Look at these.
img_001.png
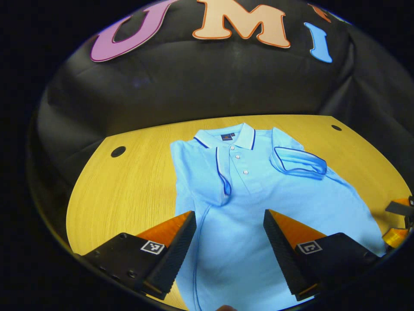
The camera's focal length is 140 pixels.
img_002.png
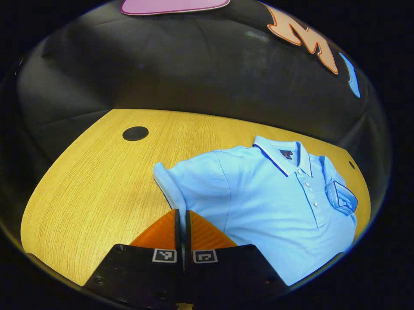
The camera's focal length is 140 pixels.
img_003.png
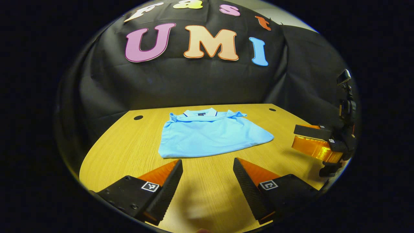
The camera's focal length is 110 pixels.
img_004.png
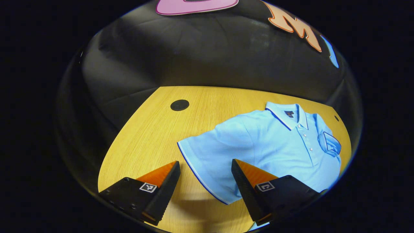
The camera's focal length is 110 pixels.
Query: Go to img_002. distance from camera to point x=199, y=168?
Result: 0.203 metres
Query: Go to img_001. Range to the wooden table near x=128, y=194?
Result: 0.233 metres
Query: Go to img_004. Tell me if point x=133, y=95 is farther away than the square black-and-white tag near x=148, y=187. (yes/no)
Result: yes
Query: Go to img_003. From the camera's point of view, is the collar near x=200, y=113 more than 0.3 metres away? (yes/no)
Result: yes
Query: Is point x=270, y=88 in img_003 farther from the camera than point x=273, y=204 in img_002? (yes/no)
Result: yes
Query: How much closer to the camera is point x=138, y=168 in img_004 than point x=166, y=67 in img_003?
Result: 0.341 metres
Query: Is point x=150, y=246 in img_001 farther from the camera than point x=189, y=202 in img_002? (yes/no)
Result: no
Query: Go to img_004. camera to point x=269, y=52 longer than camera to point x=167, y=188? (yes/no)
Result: yes
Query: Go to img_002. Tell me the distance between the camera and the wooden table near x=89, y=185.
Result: 0.131 metres
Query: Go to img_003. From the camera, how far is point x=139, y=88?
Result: 0.490 metres
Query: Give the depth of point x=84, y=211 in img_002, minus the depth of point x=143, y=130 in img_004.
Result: -0.098 metres
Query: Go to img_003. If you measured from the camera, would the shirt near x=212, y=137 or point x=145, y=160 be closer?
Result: point x=145, y=160
